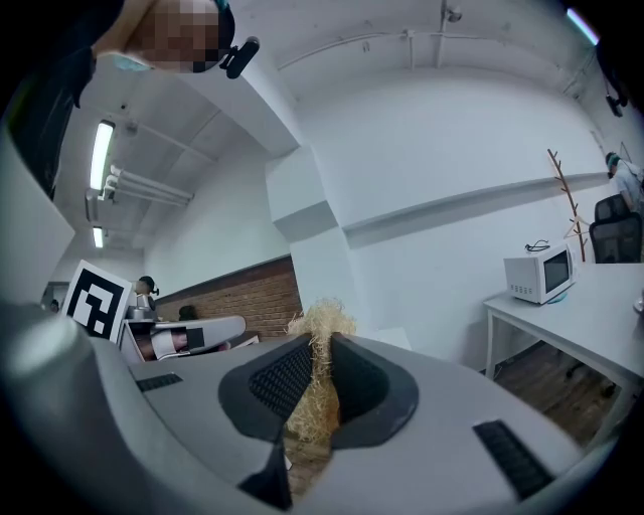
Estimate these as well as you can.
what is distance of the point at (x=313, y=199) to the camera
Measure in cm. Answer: 88.4 centimeters
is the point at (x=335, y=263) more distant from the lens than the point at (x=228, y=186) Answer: no
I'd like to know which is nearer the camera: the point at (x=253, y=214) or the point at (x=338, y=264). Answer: the point at (x=338, y=264)
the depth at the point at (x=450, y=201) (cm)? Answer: 86.7 centimeters
